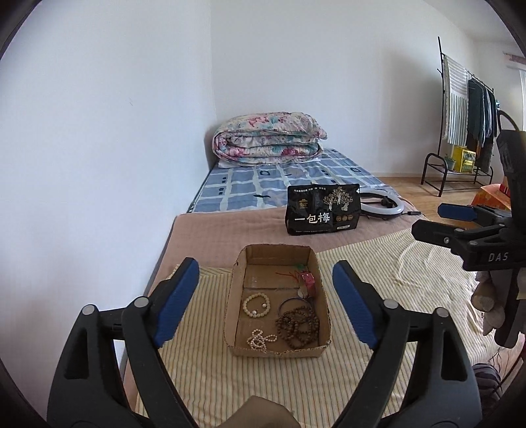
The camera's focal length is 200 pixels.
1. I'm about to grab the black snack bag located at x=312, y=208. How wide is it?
About 147 mm.
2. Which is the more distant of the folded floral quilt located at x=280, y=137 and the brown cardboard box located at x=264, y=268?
The folded floral quilt.
